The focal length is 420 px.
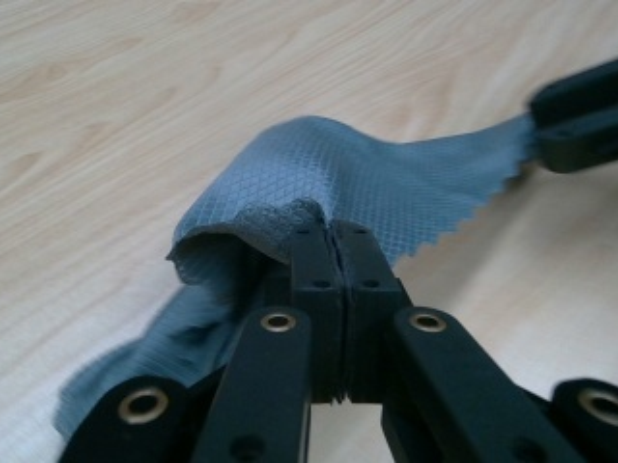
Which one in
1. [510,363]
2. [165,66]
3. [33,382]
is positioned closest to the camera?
[33,382]

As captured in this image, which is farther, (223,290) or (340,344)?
(223,290)

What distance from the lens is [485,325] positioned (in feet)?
0.595

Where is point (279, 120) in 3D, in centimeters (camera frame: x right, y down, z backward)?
(-1.8, -6.4, -23.9)

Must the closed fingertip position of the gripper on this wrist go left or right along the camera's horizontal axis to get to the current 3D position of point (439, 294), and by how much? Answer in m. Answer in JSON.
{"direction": "right", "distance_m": 0.054}

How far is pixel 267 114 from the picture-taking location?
241 millimetres

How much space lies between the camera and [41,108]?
229 mm

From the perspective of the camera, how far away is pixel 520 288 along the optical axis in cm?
19.3

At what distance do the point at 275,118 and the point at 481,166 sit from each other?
113 mm

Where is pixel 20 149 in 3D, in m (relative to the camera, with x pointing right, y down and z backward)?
(-0.152, -0.043, -0.211)

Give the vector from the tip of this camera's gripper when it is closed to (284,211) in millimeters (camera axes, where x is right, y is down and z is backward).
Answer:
(-11, -14, -18)

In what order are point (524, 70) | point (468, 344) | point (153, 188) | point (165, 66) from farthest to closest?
point (524, 70), point (165, 66), point (153, 188), point (468, 344)

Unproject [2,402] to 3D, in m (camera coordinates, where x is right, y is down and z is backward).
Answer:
(-0.112, 0.062, -0.146)

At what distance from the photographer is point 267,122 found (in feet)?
0.781

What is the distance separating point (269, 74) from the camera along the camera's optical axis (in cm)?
26.2

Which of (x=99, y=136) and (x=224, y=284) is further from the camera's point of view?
(x=99, y=136)

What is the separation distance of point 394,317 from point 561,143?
5.91 inches

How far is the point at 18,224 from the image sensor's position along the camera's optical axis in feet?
0.613

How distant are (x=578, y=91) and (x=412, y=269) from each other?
0.105 m

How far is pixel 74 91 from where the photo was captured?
23.9 cm

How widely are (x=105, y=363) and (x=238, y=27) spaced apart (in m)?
0.235

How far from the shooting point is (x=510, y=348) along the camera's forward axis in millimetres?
177

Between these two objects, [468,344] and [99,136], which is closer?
[468,344]

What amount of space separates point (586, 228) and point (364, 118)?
0.128 metres

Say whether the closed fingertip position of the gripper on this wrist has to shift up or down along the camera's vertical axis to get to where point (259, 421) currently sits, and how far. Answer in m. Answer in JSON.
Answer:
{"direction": "down", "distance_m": 0.016}

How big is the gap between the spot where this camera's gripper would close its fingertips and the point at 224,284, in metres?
0.064

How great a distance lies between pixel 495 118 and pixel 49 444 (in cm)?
27.2
